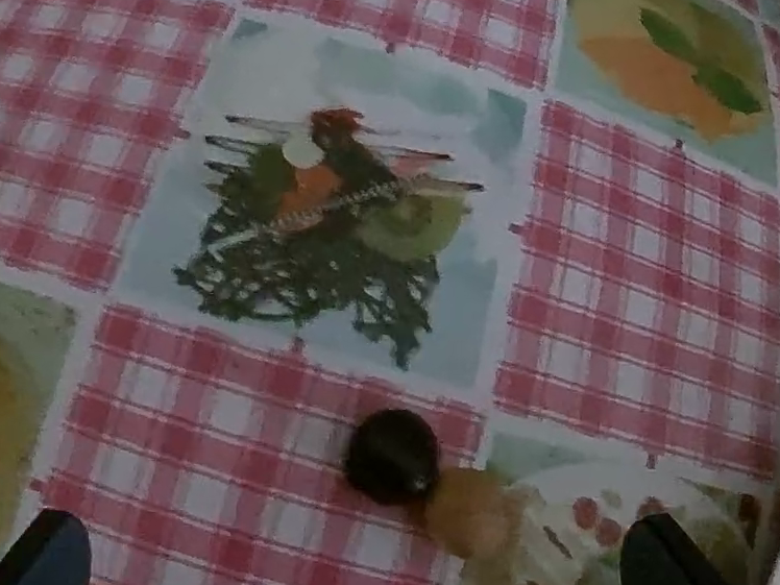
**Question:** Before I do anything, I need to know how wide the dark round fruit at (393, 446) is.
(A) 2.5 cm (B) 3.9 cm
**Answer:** A

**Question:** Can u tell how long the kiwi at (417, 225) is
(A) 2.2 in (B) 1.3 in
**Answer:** B

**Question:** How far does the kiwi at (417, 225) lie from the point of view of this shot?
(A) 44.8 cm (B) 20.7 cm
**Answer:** B

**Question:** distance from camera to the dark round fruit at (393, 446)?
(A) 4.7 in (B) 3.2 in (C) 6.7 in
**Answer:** C

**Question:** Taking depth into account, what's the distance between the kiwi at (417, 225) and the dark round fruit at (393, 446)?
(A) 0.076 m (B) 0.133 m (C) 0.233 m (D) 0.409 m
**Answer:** A

